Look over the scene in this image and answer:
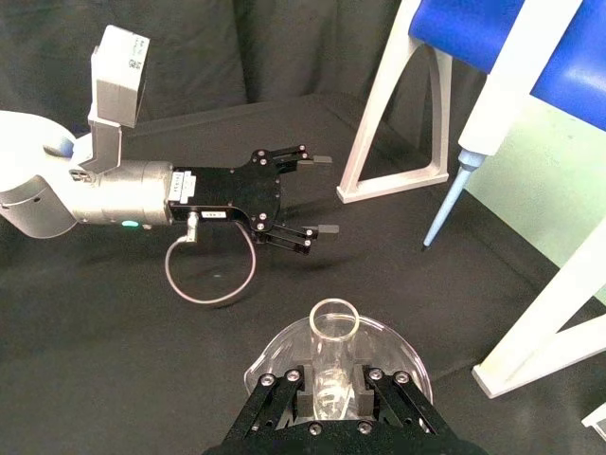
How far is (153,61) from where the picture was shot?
62.7cm

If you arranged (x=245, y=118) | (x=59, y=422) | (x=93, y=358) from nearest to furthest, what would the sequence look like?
(x=59, y=422) → (x=93, y=358) → (x=245, y=118)

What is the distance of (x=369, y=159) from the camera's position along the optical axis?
581 mm

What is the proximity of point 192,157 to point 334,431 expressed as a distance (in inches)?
21.60

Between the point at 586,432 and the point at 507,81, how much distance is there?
10.80 inches

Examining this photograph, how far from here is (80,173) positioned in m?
0.284

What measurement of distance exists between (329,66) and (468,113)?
0.983ft

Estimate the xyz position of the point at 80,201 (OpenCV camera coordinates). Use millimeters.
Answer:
(-181, -22, 302)

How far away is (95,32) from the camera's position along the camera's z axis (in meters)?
0.582

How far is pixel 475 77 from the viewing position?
71.8 centimetres

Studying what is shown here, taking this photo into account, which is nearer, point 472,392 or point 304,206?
point 472,392

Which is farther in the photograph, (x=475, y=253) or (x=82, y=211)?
(x=475, y=253)

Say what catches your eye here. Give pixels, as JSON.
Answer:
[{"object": "beaker", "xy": [409, 368]}]

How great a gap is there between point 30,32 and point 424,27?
0.573m

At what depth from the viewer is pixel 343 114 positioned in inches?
27.53

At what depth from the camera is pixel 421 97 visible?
2.625ft

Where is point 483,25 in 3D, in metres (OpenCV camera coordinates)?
(0.146, -0.164, 0.299)

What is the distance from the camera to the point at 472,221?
0.472 meters
